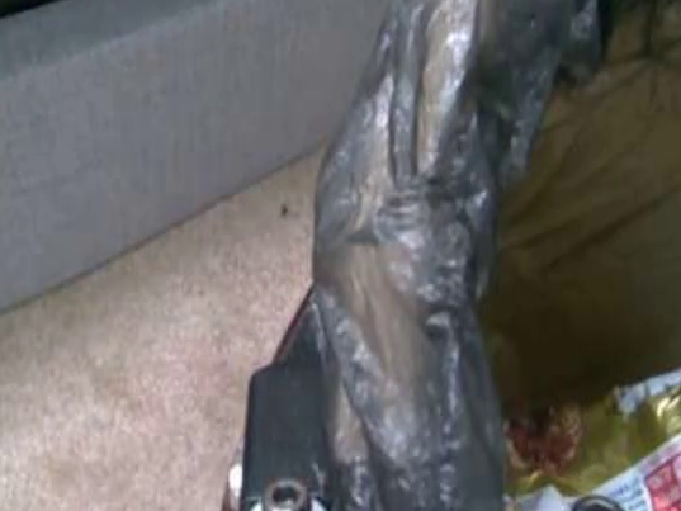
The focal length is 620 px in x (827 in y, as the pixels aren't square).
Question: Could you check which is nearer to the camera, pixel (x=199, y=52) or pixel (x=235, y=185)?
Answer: pixel (x=199, y=52)

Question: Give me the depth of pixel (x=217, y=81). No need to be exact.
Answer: about 0.52 m

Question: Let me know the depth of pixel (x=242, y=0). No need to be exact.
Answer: about 0.50 m

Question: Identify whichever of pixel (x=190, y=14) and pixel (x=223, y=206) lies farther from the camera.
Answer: pixel (x=223, y=206)

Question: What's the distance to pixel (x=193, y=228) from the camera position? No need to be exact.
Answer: about 0.59 m

